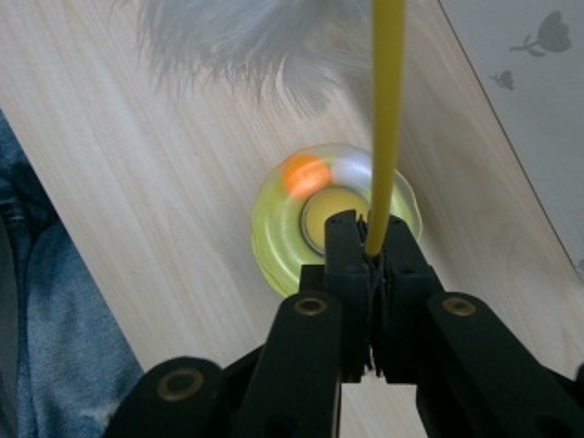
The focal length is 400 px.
Question: Which is closer to where the photo was taken from, the spot at (572, 146) or the spot at (64, 159)? Answer in a sentence.
Answer: The nearer one is the spot at (572, 146).

Question: how far away is the spot at (530, 84) from the camera in this shot
Tell me briefly.
Answer: Looks like 20.1 centimeters.

Question: Find the distance between the spot at (482, 172) and the camera. Tell me briefly.
Answer: Close to 25.3 centimeters.

Question: From the camera, how far is the spot at (546, 181)? Tell me briefly.
Answer: Close to 22.8 centimeters.

Question: From the spot at (64, 159), how far is the spot at (530, 84)? Tell me briefly.
Answer: Around 28.2 centimeters.

Question: Camera distance of the spot at (141, 93)? Tell me briefly.
Answer: Close to 26.4 centimeters.

Question: Checking: how far is the spot at (482, 172) from the spot at (365, 92)? Answer in a sentence.
Answer: It comes to 9.4 centimeters.

Question: distance from camera to the spot at (365, 92)? Tell me briefly.
Answer: Around 25.7 centimeters.

